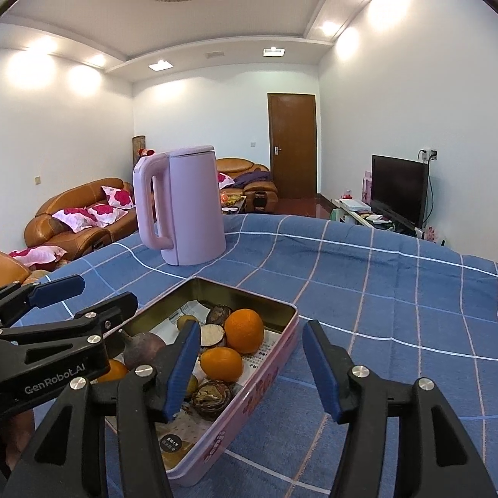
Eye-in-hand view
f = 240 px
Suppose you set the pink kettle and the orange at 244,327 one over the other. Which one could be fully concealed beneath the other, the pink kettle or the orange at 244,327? the orange
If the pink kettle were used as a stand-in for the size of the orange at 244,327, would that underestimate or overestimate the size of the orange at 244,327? overestimate
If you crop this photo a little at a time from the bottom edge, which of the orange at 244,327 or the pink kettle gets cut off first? the orange
